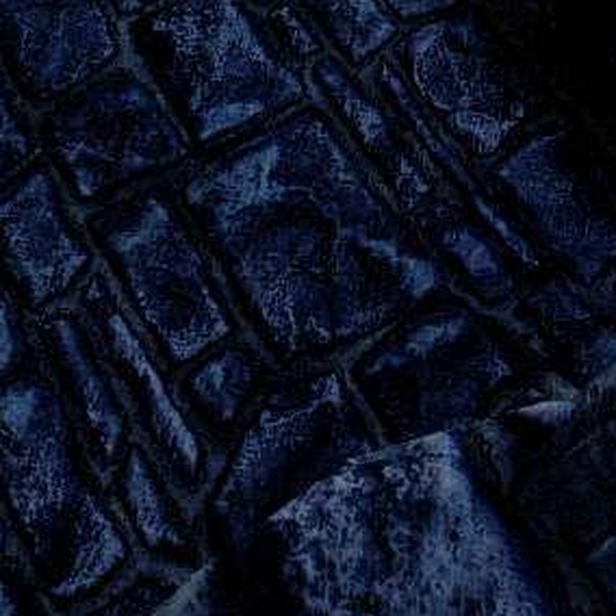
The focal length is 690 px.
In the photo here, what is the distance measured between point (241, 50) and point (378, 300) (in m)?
1.49

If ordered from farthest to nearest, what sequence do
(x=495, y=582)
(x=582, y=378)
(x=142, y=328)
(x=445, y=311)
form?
1. (x=142, y=328)
2. (x=445, y=311)
3. (x=582, y=378)
4. (x=495, y=582)

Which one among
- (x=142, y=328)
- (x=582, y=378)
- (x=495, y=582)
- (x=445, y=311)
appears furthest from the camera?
(x=142, y=328)

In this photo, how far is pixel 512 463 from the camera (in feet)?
4.88

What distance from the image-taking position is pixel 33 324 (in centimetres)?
342

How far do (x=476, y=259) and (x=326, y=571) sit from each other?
1931 millimetres

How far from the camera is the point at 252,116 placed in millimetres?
3413

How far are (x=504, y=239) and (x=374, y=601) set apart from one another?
2024mm

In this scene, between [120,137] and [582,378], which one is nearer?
[582,378]

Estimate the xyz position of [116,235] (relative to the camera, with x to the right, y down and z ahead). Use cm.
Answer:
(-91, -38, 343)

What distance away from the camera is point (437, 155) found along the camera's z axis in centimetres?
324

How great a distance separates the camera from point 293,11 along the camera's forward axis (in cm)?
347

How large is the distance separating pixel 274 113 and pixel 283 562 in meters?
2.37

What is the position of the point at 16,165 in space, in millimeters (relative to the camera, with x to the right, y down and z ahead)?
(-1466, -742, 3569)

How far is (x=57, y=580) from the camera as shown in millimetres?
3235

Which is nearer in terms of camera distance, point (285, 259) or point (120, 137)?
point (285, 259)

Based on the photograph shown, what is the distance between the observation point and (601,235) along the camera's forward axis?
10.0ft

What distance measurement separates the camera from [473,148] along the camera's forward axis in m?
3.21

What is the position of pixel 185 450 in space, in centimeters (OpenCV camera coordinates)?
(-51, 57, 323)

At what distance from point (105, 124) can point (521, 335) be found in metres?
2.29

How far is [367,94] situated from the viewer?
3.34 metres

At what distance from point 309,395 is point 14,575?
1404 mm

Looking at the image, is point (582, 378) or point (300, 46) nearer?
point (582, 378)
